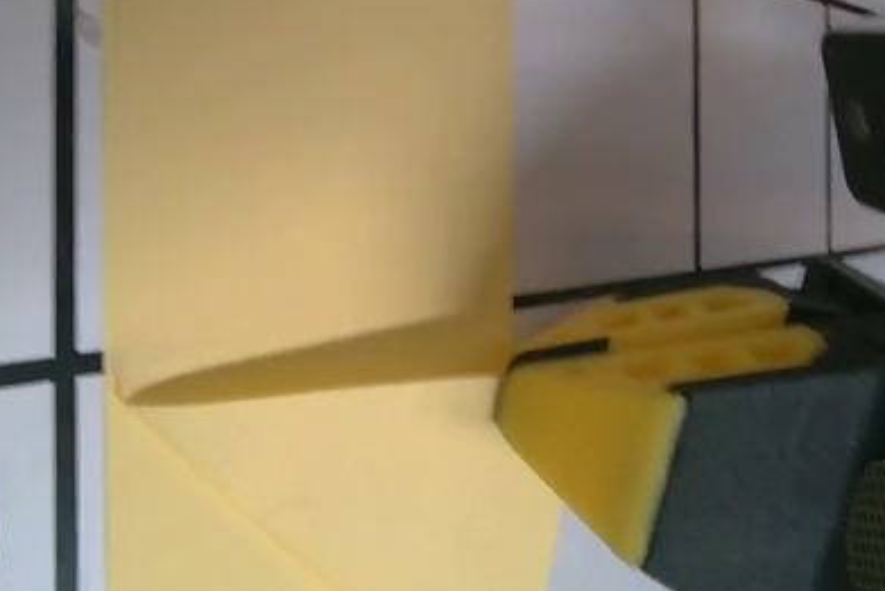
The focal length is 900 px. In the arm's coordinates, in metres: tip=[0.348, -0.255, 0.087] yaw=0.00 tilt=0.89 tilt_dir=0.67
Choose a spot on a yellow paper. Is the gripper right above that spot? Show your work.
Yellow paper: at (308, 21)
Going straight down, the gripper lands at: (96, 394)
Offset right in the image ≈ 0.042 m
Offset up in the image ≈ 0.069 m
Image right, in the arm's axes = (cos(yaw), sin(yaw)) = (cos(0.00), sin(0.00)) = (1.000, 0.000)
Image up, in the arm's axes = (-sin(yaw), cos(yaw)) = (0.000, 1.000)
Move = offset right × image right + offset up × image up = 0.042 × (1.000, 0.000) + 0.069 × (0.000, 1.000) = (0.042, 0.069) m
Target = tip + move = (0.348, -0.255) + (0.042, 0.069) = (0.390, -0.186) m
Length of the move = √(0.042² + 0.069²) = 0.081 m
Lined up (within 0.02 m)? 0.081 ≥ 0.02, so no
